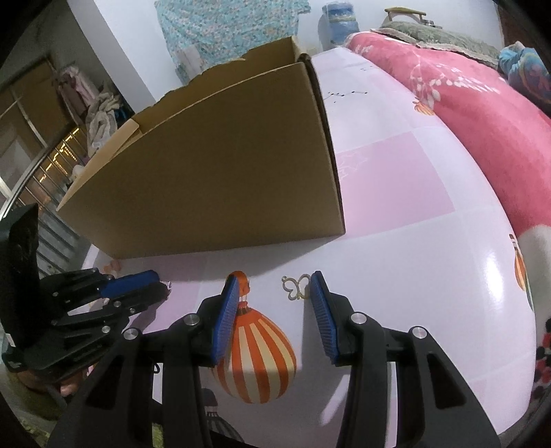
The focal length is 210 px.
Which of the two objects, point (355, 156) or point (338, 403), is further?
point (355, 156)

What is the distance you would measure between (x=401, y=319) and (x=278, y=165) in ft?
0.340

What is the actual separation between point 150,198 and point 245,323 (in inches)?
3.93

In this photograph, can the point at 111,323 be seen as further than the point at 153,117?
No

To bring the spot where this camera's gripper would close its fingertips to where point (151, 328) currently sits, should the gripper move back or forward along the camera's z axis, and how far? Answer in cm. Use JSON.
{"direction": "forward", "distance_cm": 2.2}

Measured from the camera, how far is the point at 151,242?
0.168m

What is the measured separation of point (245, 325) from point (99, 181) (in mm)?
134

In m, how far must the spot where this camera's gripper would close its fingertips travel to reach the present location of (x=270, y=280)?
0.012

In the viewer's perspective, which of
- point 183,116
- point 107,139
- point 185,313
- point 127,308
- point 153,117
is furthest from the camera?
point 107,139

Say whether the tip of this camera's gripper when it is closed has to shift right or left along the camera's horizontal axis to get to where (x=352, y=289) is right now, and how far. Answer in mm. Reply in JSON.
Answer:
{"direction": "right", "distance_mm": 46}

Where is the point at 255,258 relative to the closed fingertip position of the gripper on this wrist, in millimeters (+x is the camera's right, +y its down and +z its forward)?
(-14, -14, 26)

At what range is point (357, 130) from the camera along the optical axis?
0.193 m

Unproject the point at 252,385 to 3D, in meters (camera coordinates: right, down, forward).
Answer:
(-0.012, 0.096, 0.102)

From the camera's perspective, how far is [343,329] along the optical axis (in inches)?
2.86

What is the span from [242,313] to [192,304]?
47 millimetres

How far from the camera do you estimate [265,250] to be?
156mm

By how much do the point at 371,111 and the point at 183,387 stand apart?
10.97 inches

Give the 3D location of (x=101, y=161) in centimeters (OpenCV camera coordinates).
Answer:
(-25.4, -9.8, 22.5)

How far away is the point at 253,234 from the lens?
145 mm

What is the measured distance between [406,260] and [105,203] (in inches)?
8.16

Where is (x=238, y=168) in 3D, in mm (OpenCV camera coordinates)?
(-16, -28, 96)

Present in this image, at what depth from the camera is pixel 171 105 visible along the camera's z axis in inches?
10.29

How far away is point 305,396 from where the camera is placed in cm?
8.9

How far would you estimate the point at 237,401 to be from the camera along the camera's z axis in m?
0.098

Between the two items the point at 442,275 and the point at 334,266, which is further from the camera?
the point at 334,266

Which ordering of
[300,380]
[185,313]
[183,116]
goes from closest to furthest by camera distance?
[183,116], [300,380], [185,313]

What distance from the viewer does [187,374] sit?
4.9cm
